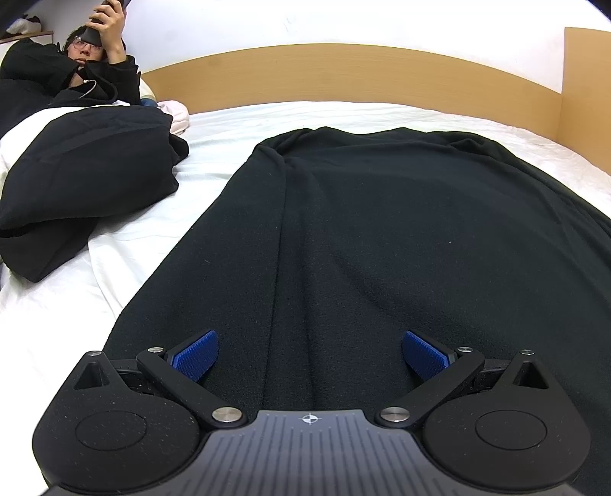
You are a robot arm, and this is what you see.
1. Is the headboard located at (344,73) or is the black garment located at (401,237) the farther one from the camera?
The headboard
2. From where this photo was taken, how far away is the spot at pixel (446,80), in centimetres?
72.1 centimetres
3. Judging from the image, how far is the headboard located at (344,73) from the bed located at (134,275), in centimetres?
85.4 centimetres
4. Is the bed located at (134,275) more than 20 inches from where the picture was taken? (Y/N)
N
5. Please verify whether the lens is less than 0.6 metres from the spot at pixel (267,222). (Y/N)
Y
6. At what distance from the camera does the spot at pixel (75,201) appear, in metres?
0.214 metres
